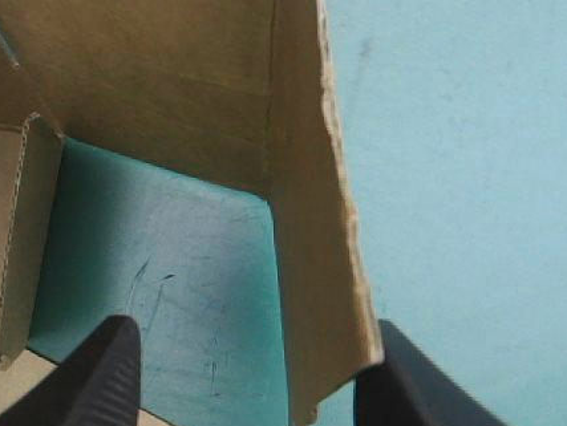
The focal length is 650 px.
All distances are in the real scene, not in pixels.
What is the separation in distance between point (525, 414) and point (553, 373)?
23mm

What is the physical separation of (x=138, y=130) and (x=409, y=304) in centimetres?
14.9

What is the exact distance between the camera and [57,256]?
311 mm

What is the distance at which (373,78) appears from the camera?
32.1 cm

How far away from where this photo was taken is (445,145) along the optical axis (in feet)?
1.052

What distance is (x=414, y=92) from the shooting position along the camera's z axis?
32.2 centimetres

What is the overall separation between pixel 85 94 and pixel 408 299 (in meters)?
0.173

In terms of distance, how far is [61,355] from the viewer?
0.308m

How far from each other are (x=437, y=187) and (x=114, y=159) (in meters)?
0.156

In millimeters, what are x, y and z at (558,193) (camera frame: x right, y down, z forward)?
(129, -10, 321)

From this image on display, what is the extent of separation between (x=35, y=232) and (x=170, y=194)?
0.214ft

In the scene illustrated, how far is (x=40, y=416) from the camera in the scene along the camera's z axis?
0.083 m

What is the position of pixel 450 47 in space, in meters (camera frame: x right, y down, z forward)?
(0.081, -0.081, 0.323)

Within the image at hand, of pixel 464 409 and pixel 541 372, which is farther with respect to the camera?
pixel 541 372

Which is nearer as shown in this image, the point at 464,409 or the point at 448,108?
the point at 464,409

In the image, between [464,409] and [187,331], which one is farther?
[187,331]

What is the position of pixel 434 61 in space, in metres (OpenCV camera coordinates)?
(0.073, -0.074, 0.323)

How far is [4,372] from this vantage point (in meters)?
0.306

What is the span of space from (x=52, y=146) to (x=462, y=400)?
0.255m

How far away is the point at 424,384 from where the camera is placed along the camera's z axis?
9.7 centimetres

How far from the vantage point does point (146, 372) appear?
1.014 feet
